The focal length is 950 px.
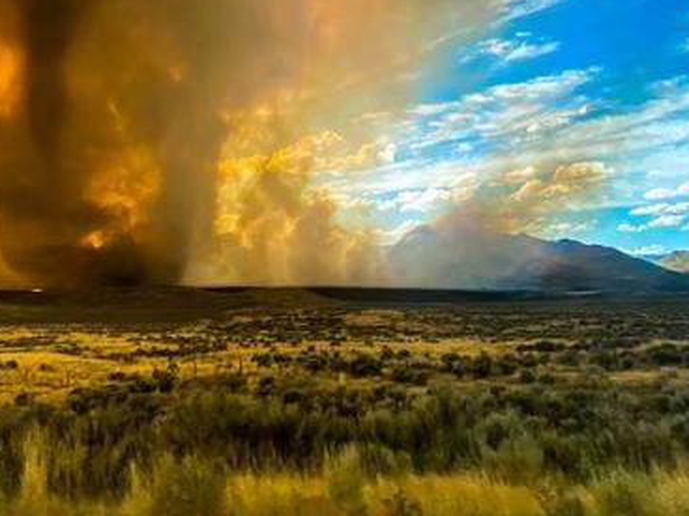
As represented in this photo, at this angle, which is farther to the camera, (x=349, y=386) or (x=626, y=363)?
(x=626, y=363)

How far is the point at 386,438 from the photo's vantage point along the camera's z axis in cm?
1607

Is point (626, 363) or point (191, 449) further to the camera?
point (626, 363)

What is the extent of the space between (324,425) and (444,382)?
11169mm

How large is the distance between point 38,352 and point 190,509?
4160 centimetres

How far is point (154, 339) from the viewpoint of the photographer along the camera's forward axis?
5985 cm

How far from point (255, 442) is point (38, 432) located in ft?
11.8

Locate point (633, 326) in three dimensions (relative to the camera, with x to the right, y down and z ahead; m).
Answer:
(18.79, 4.57, 65.02)

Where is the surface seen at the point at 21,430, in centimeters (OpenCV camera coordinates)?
(-562, 302, 1587)

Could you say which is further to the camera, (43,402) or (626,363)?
(626,363)

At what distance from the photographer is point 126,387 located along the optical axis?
26863mm

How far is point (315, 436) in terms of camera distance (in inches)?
629

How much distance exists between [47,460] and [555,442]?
7569mm

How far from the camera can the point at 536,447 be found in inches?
551

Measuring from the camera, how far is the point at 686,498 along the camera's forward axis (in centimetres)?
1048

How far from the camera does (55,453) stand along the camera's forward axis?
13.0 m

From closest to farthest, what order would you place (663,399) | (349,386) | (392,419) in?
(392,419)
(663,399)
(349,386)

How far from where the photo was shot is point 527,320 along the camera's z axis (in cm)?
7906

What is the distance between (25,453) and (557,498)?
710 cm

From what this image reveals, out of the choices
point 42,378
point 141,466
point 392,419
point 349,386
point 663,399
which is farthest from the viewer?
point 42,378

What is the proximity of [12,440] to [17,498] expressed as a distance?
16.9ft

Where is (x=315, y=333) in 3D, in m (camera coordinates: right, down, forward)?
(-2.06, 5.23, 65.04)

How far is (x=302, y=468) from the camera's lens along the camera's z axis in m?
13.2
